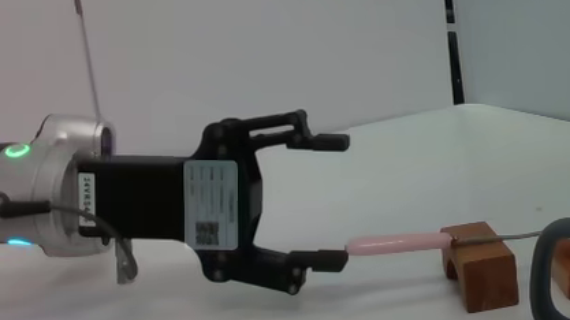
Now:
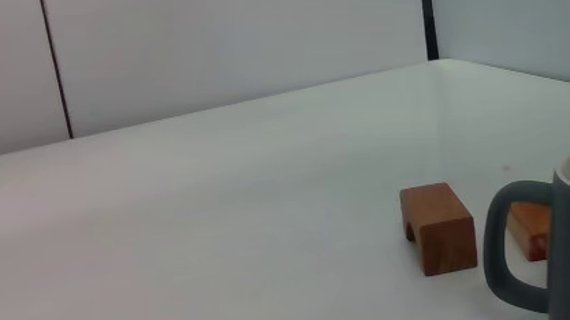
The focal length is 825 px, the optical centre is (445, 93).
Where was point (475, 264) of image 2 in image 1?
[516, 302]
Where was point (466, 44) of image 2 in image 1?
[492, 89]
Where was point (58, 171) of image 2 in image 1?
hidden
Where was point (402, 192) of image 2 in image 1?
[442, 230]
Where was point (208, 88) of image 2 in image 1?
hidden
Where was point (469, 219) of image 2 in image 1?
[511, 257]
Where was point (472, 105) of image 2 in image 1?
[500, 149]
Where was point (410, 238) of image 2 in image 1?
[451, 276]
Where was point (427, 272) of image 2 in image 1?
[469, 309]
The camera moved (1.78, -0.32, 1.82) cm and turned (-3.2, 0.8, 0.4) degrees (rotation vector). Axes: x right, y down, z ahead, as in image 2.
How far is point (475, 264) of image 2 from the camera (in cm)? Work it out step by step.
Same point in image 1: (516, 302)
Lens distortion: small
With the camera's turn undone = (516, 302) rotated by (3.2, -0.8, -0.4) degrees = (505, 253)
Disparity in x = 505 − 475 = 30 px
Pixels from centre = 505 − 445 = 60 px
Depth = (focal length × move right − pixels from centre × move ahead) / disparity = (825 × 1.78 − 60 × 1.82) / 30 = (1468.5 − 109.2) / 30 = 1359.3 / 30 = 45.3 cm
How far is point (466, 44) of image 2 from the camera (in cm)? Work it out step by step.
Same point in image 1: (492, 89)
Lens distortion: small
With the camera's turn undone = (492, 89) rotated by (3.2, -0.8, -0.4) degrees = (480, 43)
Disparity in x = 480 − 466 = 14 px
Pixels from centre = 480 − 445 = 35 px
Depth = (focal length × move right − pixels from centre × move ahead) / disparity = (825 × 1.78 − 35 × 1.82) / 14 = (1468.5 − 63.7) / 14 = 1404.8 / 14 = 100.3 cm
